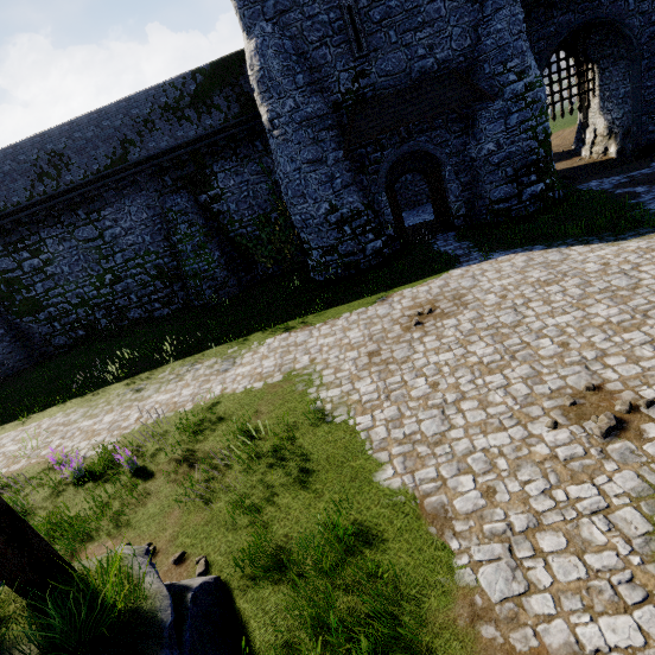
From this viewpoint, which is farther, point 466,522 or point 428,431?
point 428,431

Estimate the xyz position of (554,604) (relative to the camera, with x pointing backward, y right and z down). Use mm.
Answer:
(-4173, 2504, 3046)

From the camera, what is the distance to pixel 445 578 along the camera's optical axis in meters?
4.80

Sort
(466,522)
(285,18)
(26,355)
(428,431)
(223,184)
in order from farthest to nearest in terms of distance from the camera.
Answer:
(26,355) > (223,184) > (285,18) > (428,431) > (466,522)

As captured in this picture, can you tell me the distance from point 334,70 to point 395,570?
55.2ft

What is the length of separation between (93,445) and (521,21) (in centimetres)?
2136

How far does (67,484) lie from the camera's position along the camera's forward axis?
32.0ft

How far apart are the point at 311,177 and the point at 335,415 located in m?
11.2

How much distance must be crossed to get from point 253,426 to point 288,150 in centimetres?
1168

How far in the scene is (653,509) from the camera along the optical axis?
460 cm

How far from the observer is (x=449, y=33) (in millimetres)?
14589

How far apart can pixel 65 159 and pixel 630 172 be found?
86.9 ft

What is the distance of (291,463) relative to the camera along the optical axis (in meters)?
7.56

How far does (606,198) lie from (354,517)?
53.2 feet

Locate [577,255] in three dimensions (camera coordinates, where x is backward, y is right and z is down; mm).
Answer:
(-11093, 7476, -2147)

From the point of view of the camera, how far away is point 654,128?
1917cm

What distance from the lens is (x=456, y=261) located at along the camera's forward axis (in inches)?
561

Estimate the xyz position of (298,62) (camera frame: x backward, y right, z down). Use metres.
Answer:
(-14.72, -1.13, -10.41)

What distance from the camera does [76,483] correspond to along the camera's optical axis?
367 inches

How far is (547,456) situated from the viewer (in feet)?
18.7

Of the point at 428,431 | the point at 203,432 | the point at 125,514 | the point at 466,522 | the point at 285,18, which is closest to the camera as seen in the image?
the point at 466,522

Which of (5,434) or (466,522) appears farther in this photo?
(5,434)

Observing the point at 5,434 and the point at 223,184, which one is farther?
the point at 223,184
